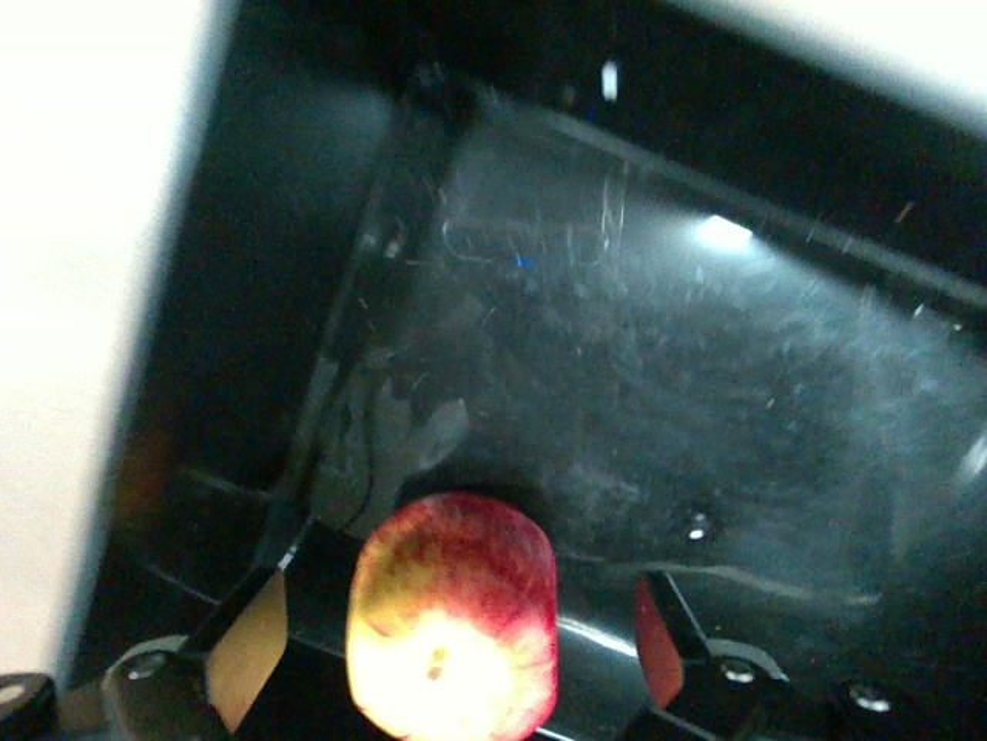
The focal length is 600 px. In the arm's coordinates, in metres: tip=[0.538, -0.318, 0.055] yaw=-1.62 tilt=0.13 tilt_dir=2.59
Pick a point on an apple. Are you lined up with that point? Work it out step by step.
Apple: pixel (454, 602)
Going straight down, the gripper lands at: (460, 603)
Gap right in the image: about -0.002 m
Gap up in the image: about 0.000 m
Image right, in the arm's axes = (cos(yaw), sin(yaw)) = (cos(-1.62), sin(-1.62)) = (-0.049, -0.999)
Image up, in the arm's axes = (-sin(yaw), cos(yaw)) = (0.999, -0.049)
Move = gap right * image right + gap up * image up = -0.002 * (-0.049, -0.999) + 0.000 * (0.999, -0.049) = (0.000, 0.002) m
Goal = tip + move = (0.538, -0.318) + (0.000, 0.002) = (0.538, -0.316) m
Distance to move = sqrt(0.000^2 + 0.002^2) = 0.002 m
Lined up (within 0.02 m)? 0.002 < 0.02, so yes
